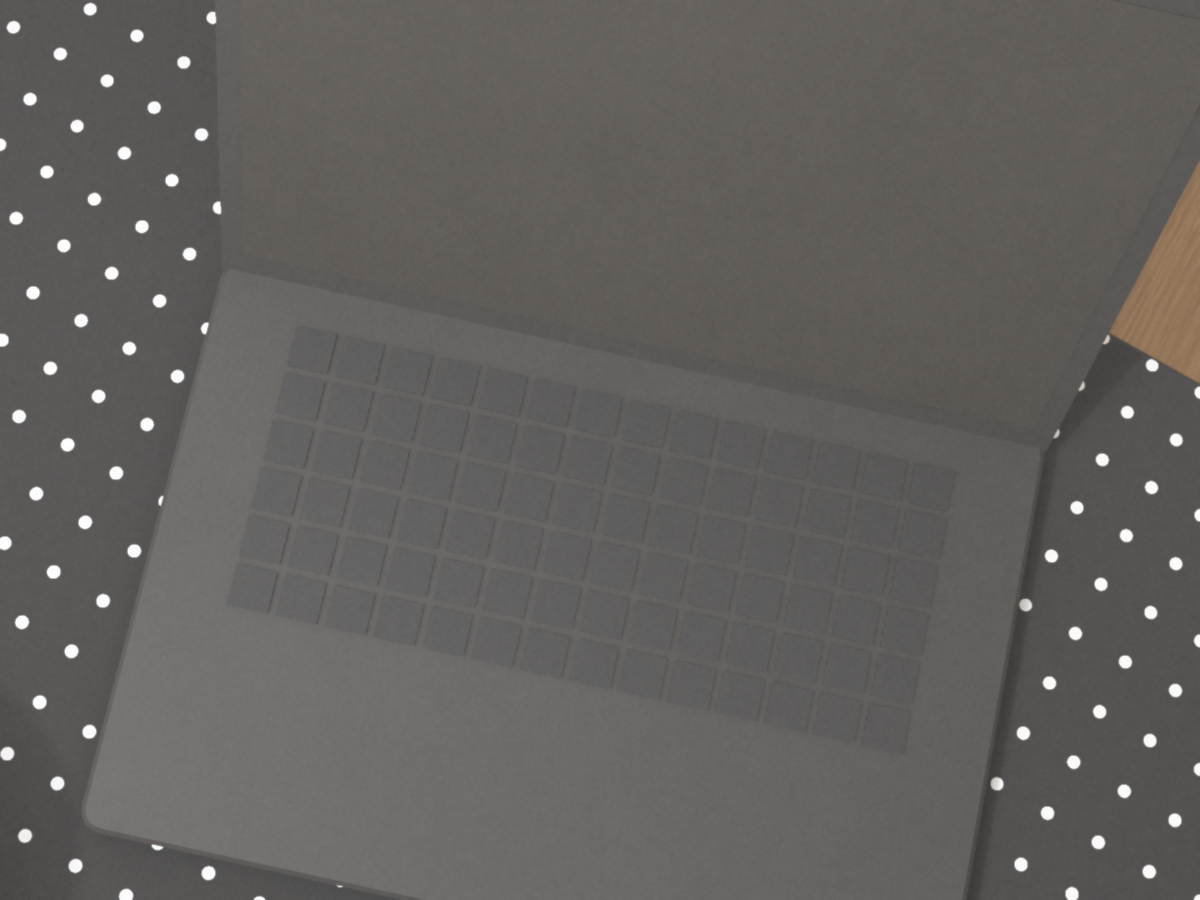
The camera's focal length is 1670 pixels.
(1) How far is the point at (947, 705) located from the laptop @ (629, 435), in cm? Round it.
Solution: 16cm
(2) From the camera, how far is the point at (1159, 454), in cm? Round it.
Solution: 67cm
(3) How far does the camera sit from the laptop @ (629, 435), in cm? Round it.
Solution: 65cm
